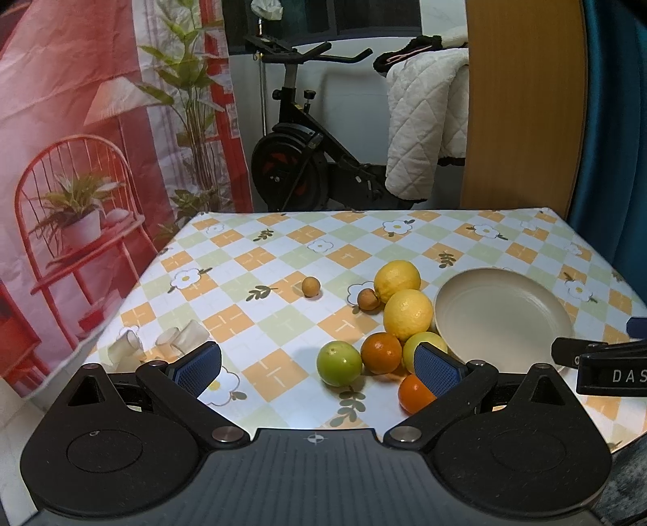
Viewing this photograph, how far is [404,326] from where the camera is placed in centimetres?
31.0

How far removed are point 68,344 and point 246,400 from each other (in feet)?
2.79

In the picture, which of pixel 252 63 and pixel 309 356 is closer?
pixel 309 356

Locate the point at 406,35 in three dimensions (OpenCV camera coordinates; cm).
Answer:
(40.6, -107.8, 100.6)

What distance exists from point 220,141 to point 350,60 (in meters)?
0.70

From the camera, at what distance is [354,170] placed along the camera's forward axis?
3.345 feet

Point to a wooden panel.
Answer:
[522,105]

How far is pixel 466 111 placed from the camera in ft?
2.45

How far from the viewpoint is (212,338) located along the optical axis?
368 mm

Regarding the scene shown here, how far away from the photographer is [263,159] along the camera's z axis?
4.668 feet

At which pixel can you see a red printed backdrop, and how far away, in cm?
(81, 142), 60.8 cm

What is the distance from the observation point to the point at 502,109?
54.7 centimetres

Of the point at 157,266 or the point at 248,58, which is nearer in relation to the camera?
the point at 157,266

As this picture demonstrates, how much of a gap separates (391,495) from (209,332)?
370 mm

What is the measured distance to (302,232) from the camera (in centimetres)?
56.7

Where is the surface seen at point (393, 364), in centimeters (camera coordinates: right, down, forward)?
(7.7, 9.0, 28.9)

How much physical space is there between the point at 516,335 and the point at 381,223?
0.34 m

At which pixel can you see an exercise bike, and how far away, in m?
(303,162), 1.291 m

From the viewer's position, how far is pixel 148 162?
2.727 ft

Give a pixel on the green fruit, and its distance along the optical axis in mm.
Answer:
[339, 363], 279 mm

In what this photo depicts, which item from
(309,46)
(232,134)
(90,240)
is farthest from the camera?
(309,46)
